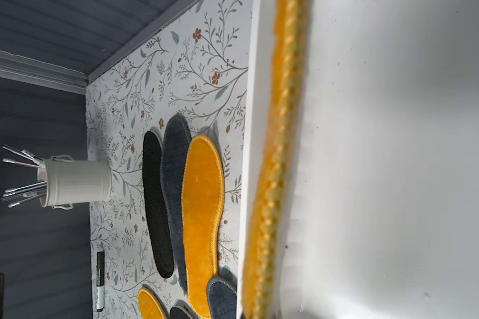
If the orange-yellow insole at (204, 179) and the marker at (101, 254) were swept leftward together in the camera's view, which of the orange-yellow insole at (204, 179) or the marker at (101, 254) would be at the back, liable to be bumped from behind?
the orange-yellow insole
Would a rightward swipe starting at the marker at (101, 254), as seen by the camera, head toward the orange-yellow insole at (204, 179)?
yes
